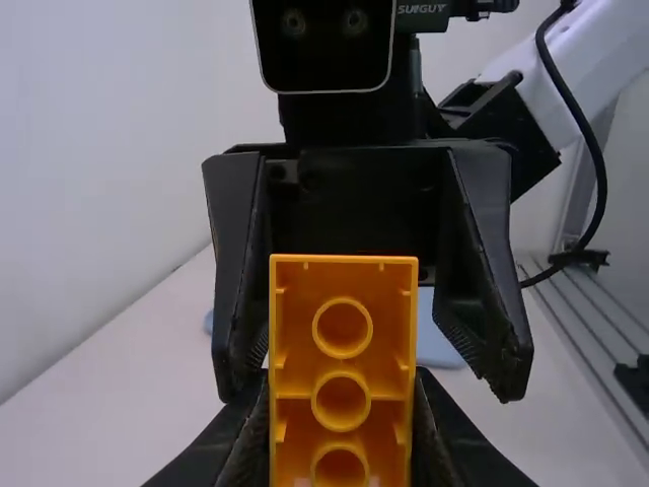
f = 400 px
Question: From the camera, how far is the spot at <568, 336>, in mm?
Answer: Maybe 599 millimeters.

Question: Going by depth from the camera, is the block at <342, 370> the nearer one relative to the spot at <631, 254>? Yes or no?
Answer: Yes.

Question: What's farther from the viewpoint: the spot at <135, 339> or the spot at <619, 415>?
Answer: I think the spot at <135, 339>.

